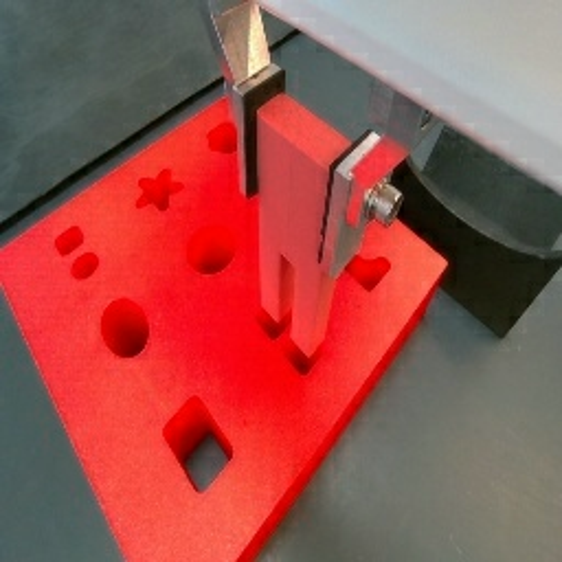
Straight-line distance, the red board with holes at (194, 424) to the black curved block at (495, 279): 22.1 centimetres.
